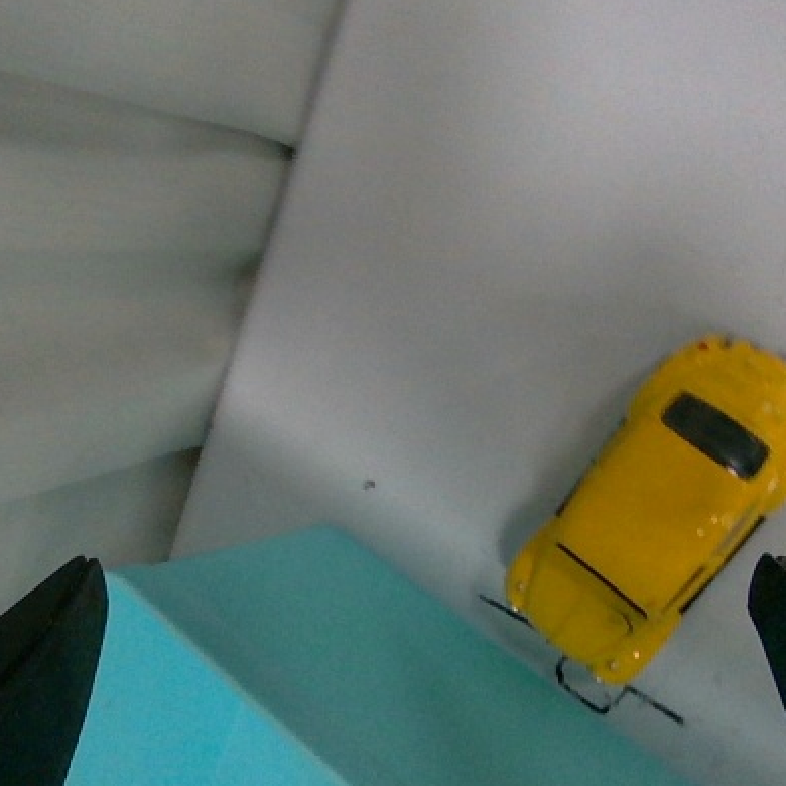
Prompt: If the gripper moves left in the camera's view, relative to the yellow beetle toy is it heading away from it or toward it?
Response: away from it

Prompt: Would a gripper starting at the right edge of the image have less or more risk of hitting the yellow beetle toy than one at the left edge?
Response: more

